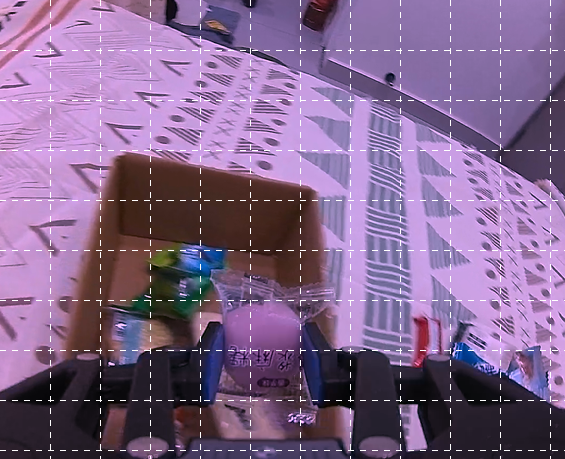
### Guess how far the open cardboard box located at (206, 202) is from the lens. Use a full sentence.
The range from the camera to the open cardboard box located at (206, 202) is 307mm.

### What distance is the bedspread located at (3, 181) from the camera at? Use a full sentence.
From the lens, the bedspread located at (3, 181) is about 329mm away.

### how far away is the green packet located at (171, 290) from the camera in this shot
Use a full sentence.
Looking through the camera, the green packet located at (171, 290) is about 269mm away.

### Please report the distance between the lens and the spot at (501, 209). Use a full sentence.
Seen from the camera, the spot at (501, 209) lies at a depth of 575mm.

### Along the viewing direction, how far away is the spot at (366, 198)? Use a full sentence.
The depth of the spot at (366, 198) is 486mm.

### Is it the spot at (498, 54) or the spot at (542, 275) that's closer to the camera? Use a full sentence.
When the spot at (498, 54) and the spot at (542, 275) are compared by distance to the camera, the closer is the spot at (542, 275).

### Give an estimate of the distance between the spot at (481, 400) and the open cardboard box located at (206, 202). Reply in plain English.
Straight-line distance, the spot at (481, 400) to the open cardboard box located at (206, 202): 261mm.

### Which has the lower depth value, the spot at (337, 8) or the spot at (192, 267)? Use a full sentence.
The spot at (337, 8) and the spot at (192, 267) differ in depth, and the closer of them is the spot at (192, 267).

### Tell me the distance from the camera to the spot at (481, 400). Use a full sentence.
The scene depth at the spot at (481, 400) is 76mm.

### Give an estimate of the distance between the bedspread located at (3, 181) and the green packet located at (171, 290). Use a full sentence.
The distance separating the bedspread located at (3, 181) and the green packet located at (171, 290) is roughly 232mm.

